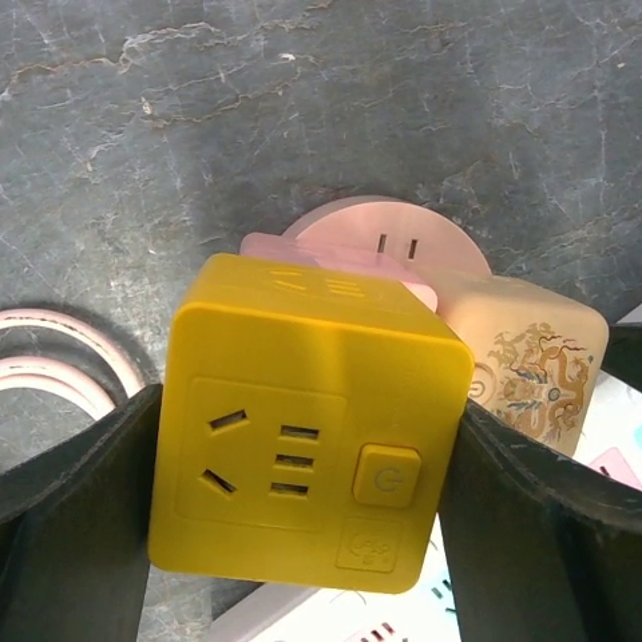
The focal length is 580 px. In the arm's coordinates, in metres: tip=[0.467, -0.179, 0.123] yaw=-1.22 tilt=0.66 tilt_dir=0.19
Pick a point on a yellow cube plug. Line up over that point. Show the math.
Yellow cube plug: pixel (305, 428)
Spot straight below the gripper: (298, 395)
Error right in the picture ≈ -0.003 m
Error up in the picture ≈ 0.007 m (measured in the arm's xy plane; from this camera angle, the point appears below the landing spot)
Picture right, in the arm's axes = (cos(yaw), sin(yaw)) = (cos(-1.22), sin(-1.22)) = (0.344, -0.939)
Picture up, in the arm's axes = (-sin(yaw), cos(yaw)) = (0.939, 0.344)
Move = error right × picture right + error up × picture up = -0.003 × (0.344, -0.939) + 0.007 × (0.939, 0.344) = (0.006, 0.005) m
New position = tip + move = (0.467, -0.179) + (0.006, 0.005) = (0.473, -0.174) m
Distance to move = √(0.006² + 0.005²) = 0.008 m
Lined up before moving (within 0.02 m)? 0.008 < 0.02, so yes
